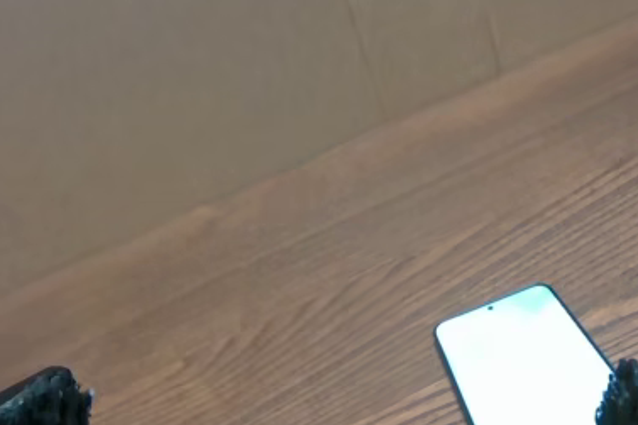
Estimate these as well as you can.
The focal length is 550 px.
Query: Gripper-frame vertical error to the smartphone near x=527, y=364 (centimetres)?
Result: down 13.5
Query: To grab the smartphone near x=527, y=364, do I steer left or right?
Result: right
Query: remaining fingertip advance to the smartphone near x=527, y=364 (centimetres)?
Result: 15.6
